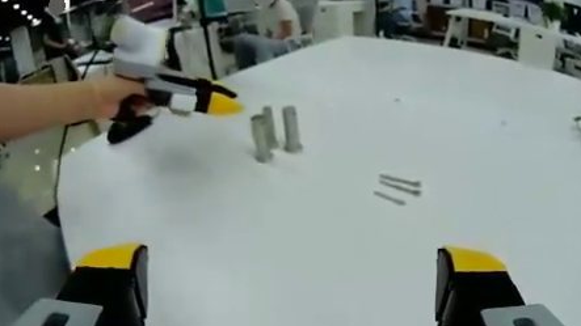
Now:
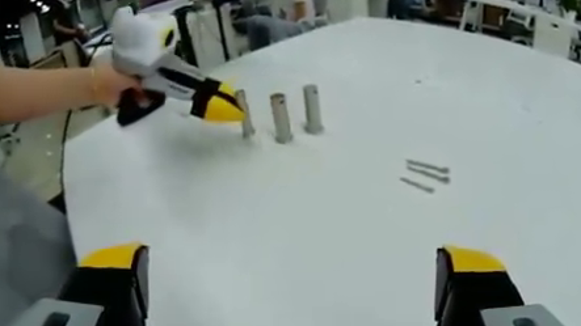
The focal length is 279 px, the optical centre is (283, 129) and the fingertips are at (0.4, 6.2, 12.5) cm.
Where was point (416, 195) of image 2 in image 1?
[390, 208]
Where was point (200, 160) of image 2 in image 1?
[188, 176]
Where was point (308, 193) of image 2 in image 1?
[287, 207]
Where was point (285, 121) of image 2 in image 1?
[265, 141]
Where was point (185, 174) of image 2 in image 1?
[175, 189]
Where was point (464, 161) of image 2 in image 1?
[440, 173]
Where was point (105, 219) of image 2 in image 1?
[100, 229]
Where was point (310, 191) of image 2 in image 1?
[289, 206]
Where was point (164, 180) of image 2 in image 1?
[156, 193]
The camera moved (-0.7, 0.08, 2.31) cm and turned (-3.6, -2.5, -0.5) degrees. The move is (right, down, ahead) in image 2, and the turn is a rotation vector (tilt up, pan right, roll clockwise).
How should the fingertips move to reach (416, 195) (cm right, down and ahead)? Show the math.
Same point in image 1: (390, 208)
Lens distortion: too large to triangulate
Estimated depth ≈ 25.3 cm
Right of the camera ≈ 13.4 cm
Down from the camera ≈ 6.7 cm
Offset = (right, down, depth) - fingertips = (13.4, 6.7, 25.3) - (0.4, 6.2, 12.5) = (13.0, 0.5, 12.8) cm
If I closed now, would that point be between the fingertips? no
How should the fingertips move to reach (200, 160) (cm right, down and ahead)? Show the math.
Same point in image 1: (188, 176)
Lens distortion: small
With the camera's turn undone = (188, 176) rotated by (3.6, 2.5, 0.5) degrees = (202, 157)
Disparity in y = 157 - 160 = -3 px, too small to triangulate
Estimated depth ≈ 35.6 cm
Right of the camera ≈ -11.1 cm
Down from the camera ≈ 4.2 cm
Offset = (right, down, depth) - fingertips = (-11.1, 4.2, 35.6) - (0.4, 6.2, 12.5) = (-11.5, -2.0, 23.1) cm
If I closed now, would that point be between the fingertips? no
